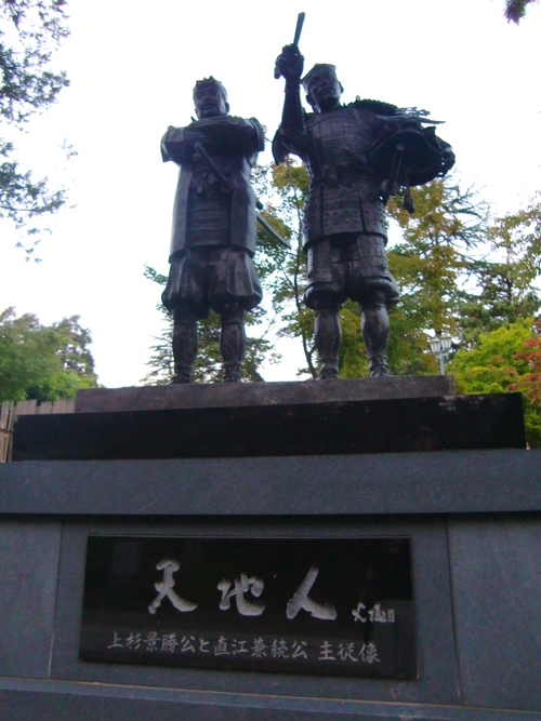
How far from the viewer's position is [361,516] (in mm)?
3279

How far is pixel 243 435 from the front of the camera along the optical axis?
3648 millimetres

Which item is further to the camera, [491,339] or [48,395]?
[48,395]

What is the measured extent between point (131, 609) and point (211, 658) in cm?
47

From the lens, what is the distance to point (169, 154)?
16.3 ft

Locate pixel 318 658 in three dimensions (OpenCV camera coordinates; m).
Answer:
(0.22, 1.33, 3.12)

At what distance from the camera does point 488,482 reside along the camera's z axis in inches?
124

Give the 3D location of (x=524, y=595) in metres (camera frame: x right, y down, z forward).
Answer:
(1.10, 1.02, 3.04)

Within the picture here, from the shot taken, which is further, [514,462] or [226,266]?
[226,266]

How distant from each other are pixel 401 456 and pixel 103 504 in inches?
59.9

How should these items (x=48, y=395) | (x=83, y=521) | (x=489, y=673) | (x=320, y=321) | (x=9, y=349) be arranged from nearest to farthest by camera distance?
(x=489, y=673) → (x=83, y=521) → (x=320, y=321) → (x=9, y=349) → (x=48, y=395)

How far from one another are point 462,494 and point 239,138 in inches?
114

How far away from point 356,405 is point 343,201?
1708 millimetres

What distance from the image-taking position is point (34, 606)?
3516mm

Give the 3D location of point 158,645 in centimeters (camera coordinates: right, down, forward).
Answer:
(-53, 135, 331)

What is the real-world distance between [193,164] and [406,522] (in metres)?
2.98

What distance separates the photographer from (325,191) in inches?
187

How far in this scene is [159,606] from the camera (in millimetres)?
3365

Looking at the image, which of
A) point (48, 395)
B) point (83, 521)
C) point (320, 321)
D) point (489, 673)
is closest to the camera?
point (489, 673)

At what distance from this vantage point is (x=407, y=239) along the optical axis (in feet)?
41.3

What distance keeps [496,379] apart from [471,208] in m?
8.06

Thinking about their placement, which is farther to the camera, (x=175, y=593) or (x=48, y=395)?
(x=48, y=395)

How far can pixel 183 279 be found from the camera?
182 inches
